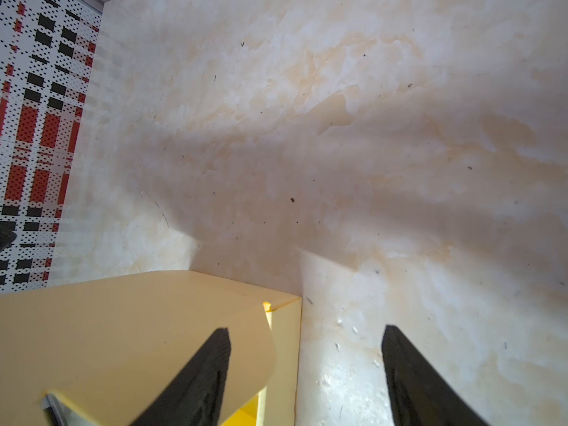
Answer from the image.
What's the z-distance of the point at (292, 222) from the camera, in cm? 20.1 centimeters.
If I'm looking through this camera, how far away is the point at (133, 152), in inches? It's about 15.2 inches away.
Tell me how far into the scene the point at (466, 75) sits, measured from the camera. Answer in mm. Estimated at 135 millimeters.
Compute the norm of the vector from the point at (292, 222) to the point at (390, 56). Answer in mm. roughly 137 millimeters
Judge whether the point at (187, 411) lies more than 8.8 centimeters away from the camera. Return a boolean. false
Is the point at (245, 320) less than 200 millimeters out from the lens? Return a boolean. true
